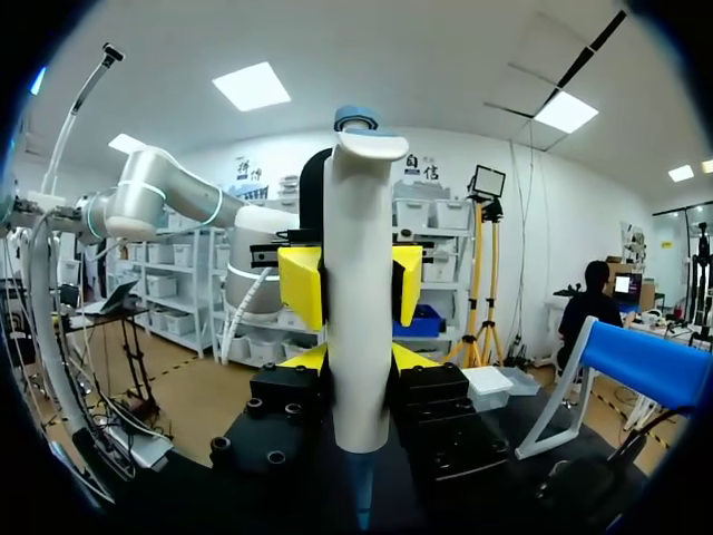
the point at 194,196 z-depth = 0.4m
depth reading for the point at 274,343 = 1.9m
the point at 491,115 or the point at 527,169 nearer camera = the point at 491,115
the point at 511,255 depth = 2.2m
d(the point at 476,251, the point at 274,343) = 1.8m
